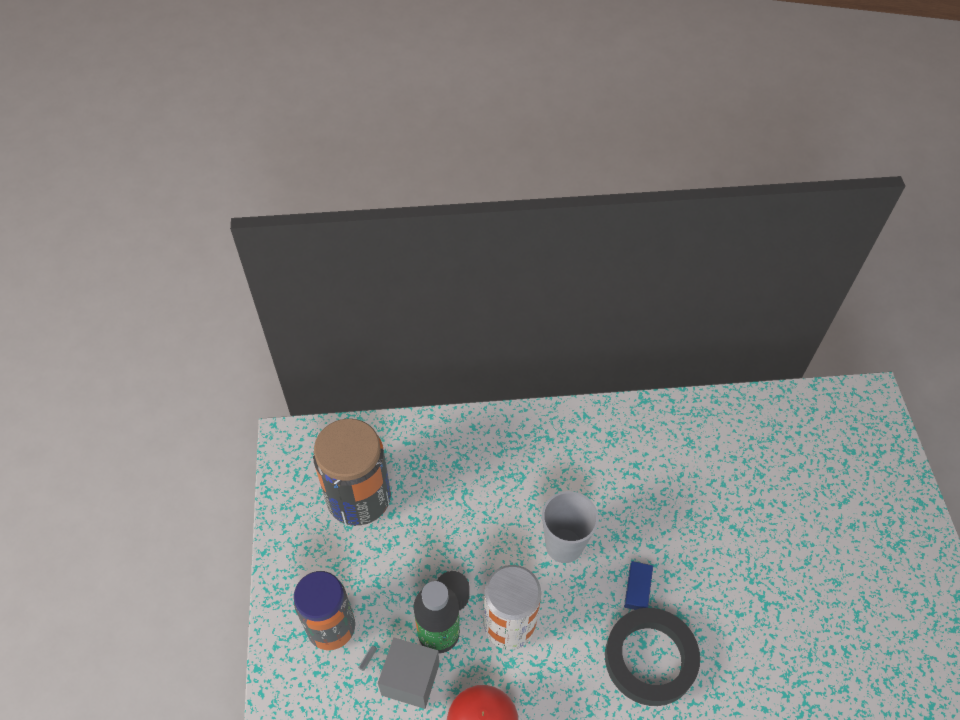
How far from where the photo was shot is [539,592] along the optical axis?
1.079 meters

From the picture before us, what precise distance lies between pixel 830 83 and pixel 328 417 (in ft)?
6.627

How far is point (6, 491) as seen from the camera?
1957 millimetres

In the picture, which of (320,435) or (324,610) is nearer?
(324,610)

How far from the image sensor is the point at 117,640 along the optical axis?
1.785 metres

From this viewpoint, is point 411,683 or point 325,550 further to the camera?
point 325,550

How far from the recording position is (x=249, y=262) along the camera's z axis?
1.352 m

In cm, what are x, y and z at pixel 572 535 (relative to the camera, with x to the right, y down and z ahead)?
(12.3, 23.4, 124.3)

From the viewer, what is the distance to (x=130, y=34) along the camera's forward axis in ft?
9.164

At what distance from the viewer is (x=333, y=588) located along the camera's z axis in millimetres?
1079

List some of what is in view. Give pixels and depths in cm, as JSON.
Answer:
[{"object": "jar", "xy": [352, 471], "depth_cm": 113.5}, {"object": "can", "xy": [511, 606], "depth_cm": 106.8}]

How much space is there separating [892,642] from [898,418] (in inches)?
13.25

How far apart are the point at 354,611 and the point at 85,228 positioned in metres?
1.586

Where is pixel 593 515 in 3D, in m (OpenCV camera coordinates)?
(0.143, 0.196, 1.174)

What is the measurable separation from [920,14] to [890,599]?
2297mm

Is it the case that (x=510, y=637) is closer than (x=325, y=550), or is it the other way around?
(x=510, y=637)

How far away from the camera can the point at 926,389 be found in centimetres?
211.0

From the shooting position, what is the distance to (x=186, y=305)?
2231 millimetres
